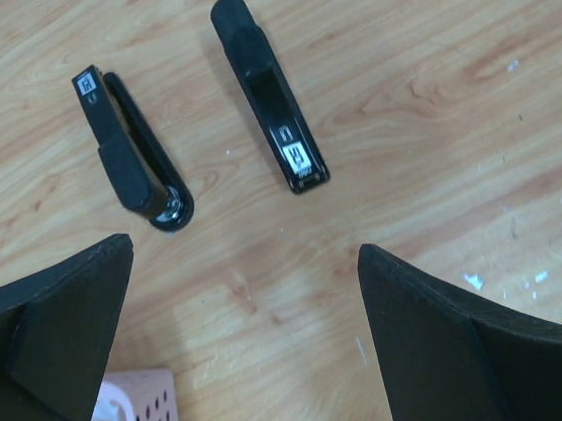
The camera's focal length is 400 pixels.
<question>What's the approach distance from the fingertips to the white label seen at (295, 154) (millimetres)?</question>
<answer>Around 122 millimetres to go.</answer>
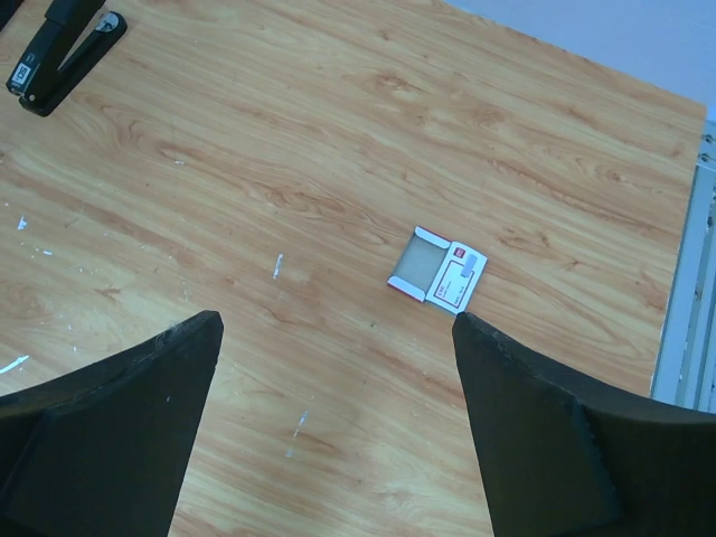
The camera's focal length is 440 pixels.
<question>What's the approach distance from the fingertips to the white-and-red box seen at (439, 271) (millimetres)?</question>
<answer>Around 189 millimetres to go.</answer>
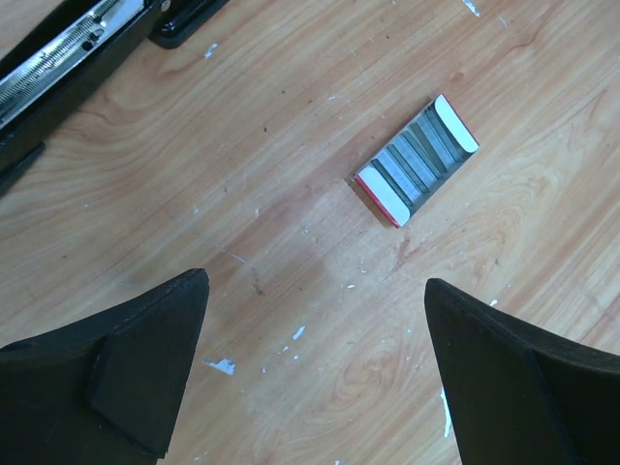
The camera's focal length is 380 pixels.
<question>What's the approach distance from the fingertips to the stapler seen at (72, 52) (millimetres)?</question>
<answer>Around 70 millimetres to go.</answer>
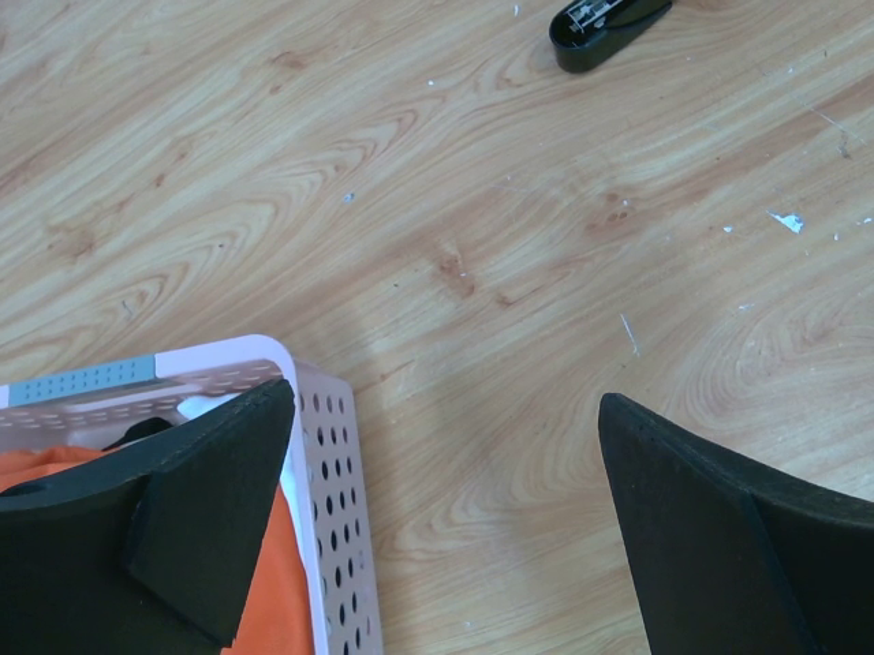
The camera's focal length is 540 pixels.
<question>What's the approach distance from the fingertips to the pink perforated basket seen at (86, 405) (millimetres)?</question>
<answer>Around 53 millimetres to go.</answer>
